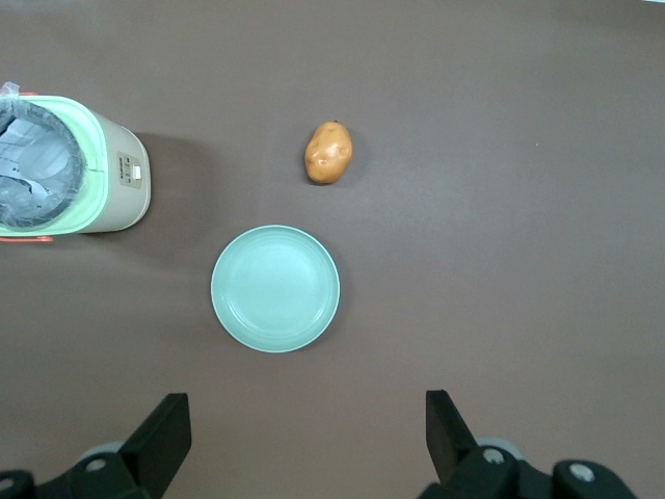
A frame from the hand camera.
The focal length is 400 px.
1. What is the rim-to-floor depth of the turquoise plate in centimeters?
1.4 cm
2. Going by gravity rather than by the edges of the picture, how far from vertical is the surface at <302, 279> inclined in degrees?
89 deg
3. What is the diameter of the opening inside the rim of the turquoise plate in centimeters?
18.5 cm
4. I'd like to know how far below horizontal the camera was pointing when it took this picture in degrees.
87 deg
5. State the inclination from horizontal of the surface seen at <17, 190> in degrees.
16 deg
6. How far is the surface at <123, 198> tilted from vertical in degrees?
5 deg
